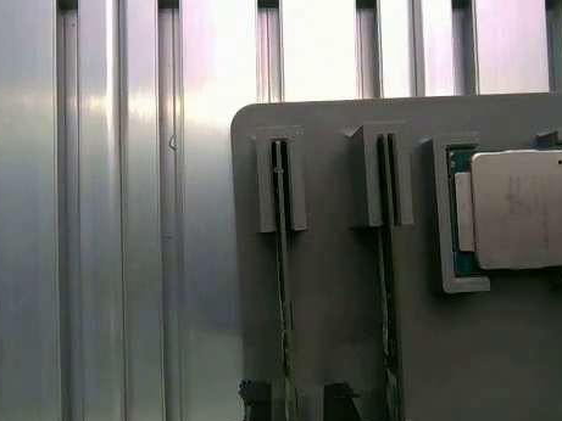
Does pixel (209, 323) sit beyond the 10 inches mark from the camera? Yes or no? No
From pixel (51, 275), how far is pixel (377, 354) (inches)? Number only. 5
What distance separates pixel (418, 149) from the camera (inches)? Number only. 7
